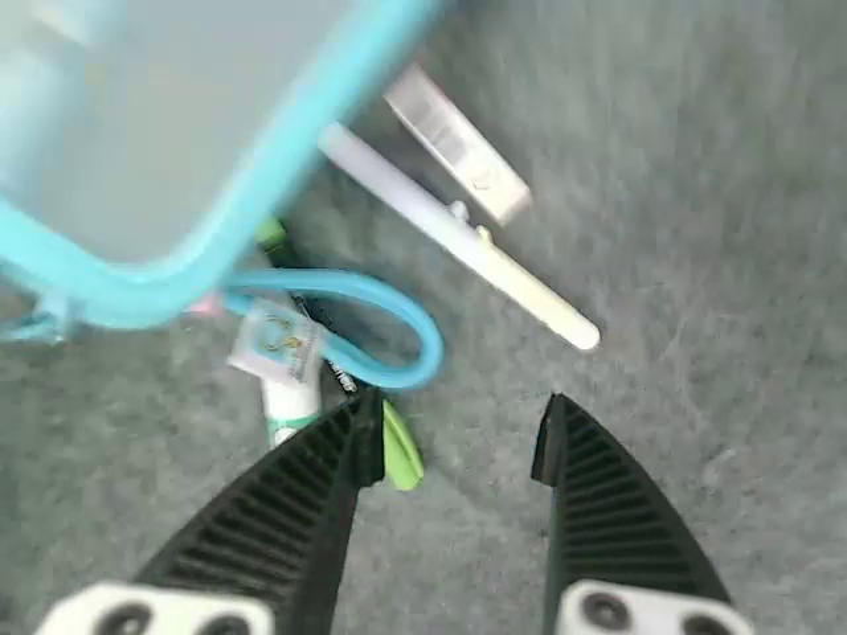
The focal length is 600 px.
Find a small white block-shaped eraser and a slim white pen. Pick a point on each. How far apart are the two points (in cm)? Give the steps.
Small white block-shaped eraser: at (457, 143), depth ≈ 22.4 cm
Slim white pen: at (465, 245), depth ≈ 23.0 cm
Difference across the image ≈ 3.8 cm
Depth difference = 23.0 − 22.4 = 0.6 cm
Straight-line distance = √(difference across the image² + depth difference²) = √(3.8² + 0.6²) = 3.8 cm
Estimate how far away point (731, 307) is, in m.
0.245
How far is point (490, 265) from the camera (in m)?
0.233
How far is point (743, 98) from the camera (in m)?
0.230
